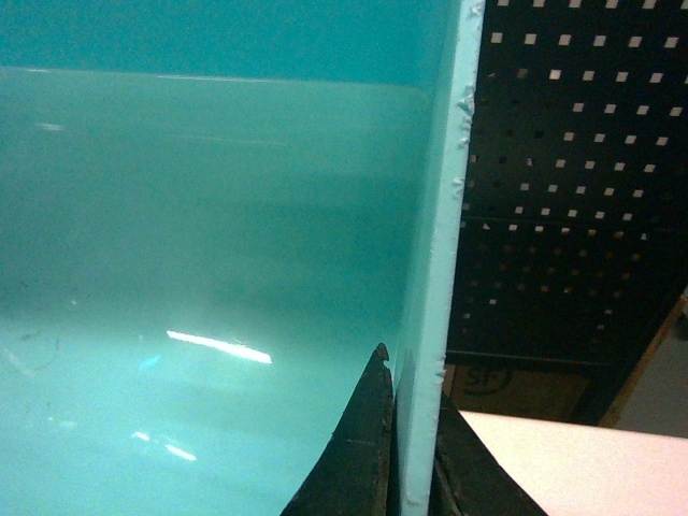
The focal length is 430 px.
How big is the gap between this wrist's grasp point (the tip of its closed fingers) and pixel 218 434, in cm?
9.9

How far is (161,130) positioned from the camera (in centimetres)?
18.5

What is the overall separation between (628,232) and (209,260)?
66.1 cm

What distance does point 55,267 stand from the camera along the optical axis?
0.634 ft

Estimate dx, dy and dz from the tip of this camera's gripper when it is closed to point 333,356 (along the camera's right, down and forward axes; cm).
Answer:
(-1.6, 1.3, 7.0)

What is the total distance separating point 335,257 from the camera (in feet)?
0.575

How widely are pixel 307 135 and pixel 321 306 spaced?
7.1 centimetres

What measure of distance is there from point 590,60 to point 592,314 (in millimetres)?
418

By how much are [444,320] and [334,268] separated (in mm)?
106

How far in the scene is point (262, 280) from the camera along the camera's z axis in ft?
0.587

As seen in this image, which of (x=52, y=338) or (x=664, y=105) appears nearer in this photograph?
(x=52, y=338)

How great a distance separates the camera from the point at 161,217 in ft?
0.615

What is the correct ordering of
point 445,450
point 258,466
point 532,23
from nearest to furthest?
point 445,450, point 258,466, point 532,23

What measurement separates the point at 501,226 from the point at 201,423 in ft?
1.842

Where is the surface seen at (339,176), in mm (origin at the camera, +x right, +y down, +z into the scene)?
(-5, -37, 177)

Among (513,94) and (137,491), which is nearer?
(137,491)

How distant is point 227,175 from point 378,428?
0.461 feet

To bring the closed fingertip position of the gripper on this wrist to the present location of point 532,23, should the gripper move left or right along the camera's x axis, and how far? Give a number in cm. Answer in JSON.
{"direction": "right", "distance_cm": 19.2}

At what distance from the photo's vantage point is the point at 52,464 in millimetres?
171

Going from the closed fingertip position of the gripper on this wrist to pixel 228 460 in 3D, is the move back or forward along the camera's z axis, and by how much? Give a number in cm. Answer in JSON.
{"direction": "forward", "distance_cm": 6.2}

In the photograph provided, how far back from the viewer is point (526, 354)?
762 millimetres

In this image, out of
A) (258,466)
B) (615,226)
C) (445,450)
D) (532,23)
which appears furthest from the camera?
(615,226)

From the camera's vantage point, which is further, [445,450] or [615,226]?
[615,226]

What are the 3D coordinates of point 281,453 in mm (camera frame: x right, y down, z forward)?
(-26, 70, 161)

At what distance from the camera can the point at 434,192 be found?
69 mm

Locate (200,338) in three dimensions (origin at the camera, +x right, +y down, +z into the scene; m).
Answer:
(-0.064, 0.030, 0.181)

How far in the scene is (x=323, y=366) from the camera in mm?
171
